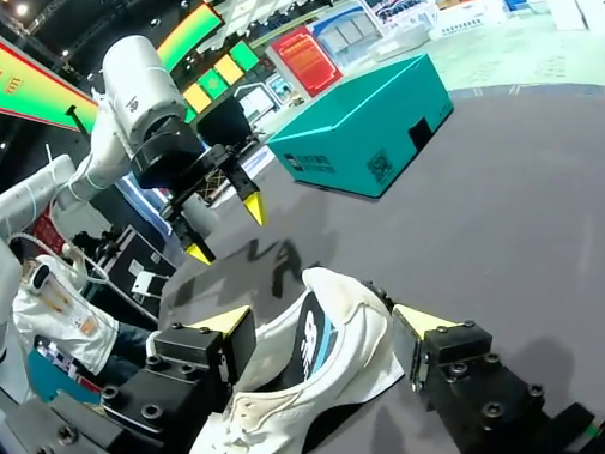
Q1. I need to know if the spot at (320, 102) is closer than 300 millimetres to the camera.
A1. no

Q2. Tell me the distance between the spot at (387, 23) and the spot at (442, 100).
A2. 6998 millimetres

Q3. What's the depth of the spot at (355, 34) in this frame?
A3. 5849 millimetres

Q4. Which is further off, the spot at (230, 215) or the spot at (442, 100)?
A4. the spot at (230, 215)

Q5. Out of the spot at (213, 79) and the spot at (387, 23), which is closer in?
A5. the spot at (387, 23)

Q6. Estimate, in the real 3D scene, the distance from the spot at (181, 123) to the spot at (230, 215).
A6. 673 millimetres

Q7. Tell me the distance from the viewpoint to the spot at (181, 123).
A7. 285 millimetres

